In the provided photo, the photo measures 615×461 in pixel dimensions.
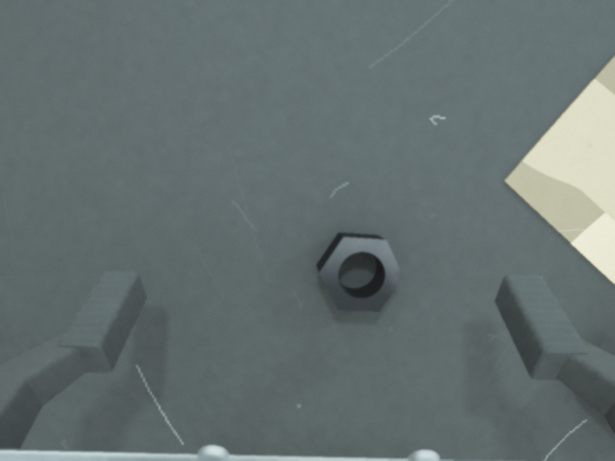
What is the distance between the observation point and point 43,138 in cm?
14.0

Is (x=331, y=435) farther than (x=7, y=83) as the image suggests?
Yes

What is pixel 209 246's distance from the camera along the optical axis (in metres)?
0.148

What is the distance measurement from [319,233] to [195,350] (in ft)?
0.211

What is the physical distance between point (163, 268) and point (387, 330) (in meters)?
0.088

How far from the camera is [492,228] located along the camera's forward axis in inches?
6.06

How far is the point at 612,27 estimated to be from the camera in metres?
0.147

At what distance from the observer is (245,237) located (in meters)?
0.149

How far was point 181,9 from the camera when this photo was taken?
0.453 feet

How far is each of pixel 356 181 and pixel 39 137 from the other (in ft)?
0.368

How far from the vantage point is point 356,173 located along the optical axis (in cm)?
14.8

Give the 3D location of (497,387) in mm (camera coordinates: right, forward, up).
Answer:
(76, 162, -63)

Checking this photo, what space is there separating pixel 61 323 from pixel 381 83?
14.6 cm

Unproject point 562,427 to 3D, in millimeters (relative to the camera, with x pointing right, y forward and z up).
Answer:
(105, 166, -81)

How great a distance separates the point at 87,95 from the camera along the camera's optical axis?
0.140 m

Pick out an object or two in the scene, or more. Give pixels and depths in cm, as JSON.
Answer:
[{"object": "nut", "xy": [374, 288], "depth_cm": 14.5}]
